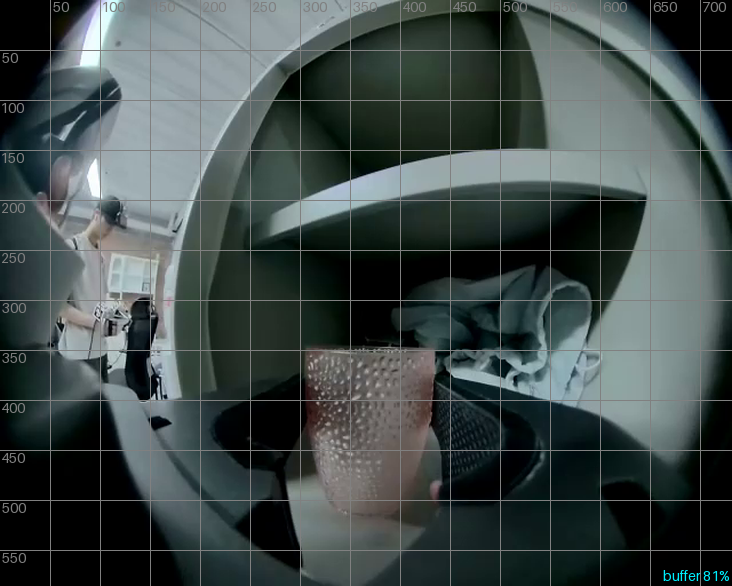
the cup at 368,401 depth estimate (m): 0.07
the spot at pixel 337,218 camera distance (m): 0.10
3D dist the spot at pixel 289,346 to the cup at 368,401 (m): 0.13
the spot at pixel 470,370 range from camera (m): 0.15
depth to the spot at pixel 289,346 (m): 0.17
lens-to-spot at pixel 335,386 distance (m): 0.07
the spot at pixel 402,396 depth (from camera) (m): 0.07
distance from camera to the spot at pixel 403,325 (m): 0.24
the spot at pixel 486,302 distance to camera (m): 0.19
